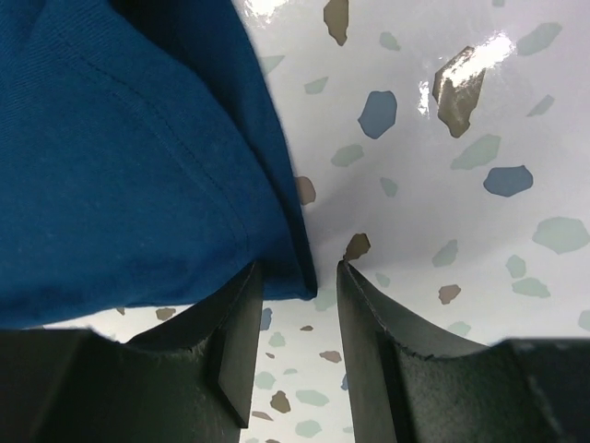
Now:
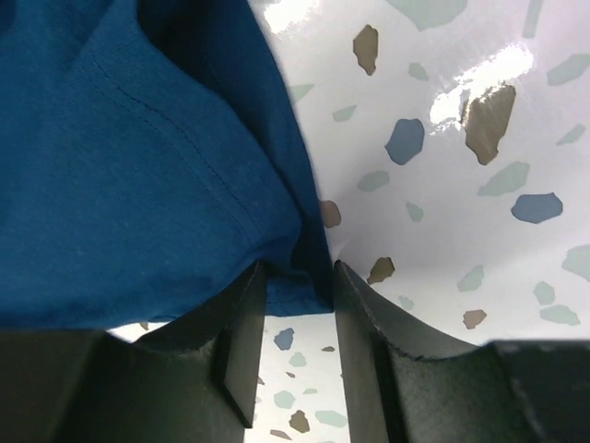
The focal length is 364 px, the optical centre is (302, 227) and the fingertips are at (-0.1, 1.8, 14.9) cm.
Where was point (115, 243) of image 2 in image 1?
[88, 224]
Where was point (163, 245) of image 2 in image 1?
[137, 227]
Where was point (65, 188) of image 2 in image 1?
[32, 167]
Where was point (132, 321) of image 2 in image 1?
[109, 307]
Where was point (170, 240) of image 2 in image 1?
[144, 220]
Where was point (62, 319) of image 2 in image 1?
[34, 305]
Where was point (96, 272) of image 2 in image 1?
[69, 255]
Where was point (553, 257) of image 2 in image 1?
[524, 231]
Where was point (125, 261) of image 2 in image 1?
[99, 243]
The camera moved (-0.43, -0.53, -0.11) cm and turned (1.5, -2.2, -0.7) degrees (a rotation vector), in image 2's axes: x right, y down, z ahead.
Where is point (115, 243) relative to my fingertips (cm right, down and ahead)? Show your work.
Same point in image 1: (88, 224)
Lens distortion: small
Corrected for the turn = (88, 224) rotated by (-1.5, 2.2, 0.7) degrees = (106, 231)
Shift in y = 231 - 243 = -12 px
Pixels from centre = 231 - 227 = 4 px
Depth = (focal length · move down - pixels from centre · move ahead) / shift = (364 · (-0.53) - 4 · (-0.11)) / (-12) = (-192.92 - (-0.44)) / (-12) = -192.48 / (-12) = 16.0 cm
Right of the camera = (x - centre x) · depth / focal length = (115 - 302) · 16.0 / 364 = -8.2 cm
Down from the camera = (y - centre y) · depth / focal length = (243 - 227) · 16.0 / 364 = 0.7 cm
Offset = (right, down, depth) - fingertips = (-8.2, 0.7, 16.0) - (-0.1, 1.8, 14.9) = (-8.1, -1.1, 1.1) cm
Between the fingers? no
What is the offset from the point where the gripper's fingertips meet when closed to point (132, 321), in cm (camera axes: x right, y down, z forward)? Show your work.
Same point in image 1: (109, 307)
Lens distortion: small
Corrected for the turn = (109, 307) rotated by (-1.5, 2.2, 0.7) degrees = (124, 313)
Shift in x = 124 - 132 = -8 px, too small to triangulate
Depth by eye ≈ 18.1 cm
Right of the camera = (x - centre x) · depth / focal length = (132 - 302) · 18.1 / 364 = -8.5 cm
Down from the camera = (y - centre y) · depth / focal length = (321 - 227) · 18.1 / 364 = 4.7 cm
Offset = (right, down, depth) - fingertips = (-8.5, 4.7, 18.1) - (-0.1, 1.8, 14.9) = (-8.4, 2.9, 3.2) cm
Between the fingers? no
